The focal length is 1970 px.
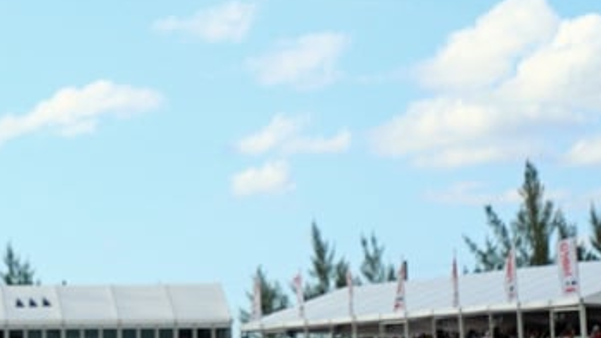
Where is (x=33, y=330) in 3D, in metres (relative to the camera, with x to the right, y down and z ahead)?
(-9.93, 5.99, 73.03)

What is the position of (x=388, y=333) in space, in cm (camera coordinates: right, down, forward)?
(325, 610, 7330)

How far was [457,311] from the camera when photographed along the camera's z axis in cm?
6084

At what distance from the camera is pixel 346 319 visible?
228 feet

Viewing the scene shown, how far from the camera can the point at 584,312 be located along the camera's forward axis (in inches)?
2149

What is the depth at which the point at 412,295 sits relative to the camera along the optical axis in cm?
6858

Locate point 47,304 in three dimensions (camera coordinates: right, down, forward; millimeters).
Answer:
(-9574, 5116, 74304)

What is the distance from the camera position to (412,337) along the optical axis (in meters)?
68.7

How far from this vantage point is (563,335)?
6204 centimetres

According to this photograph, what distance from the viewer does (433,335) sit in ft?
209

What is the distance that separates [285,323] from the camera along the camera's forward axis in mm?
74445

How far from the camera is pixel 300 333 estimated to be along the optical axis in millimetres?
78782
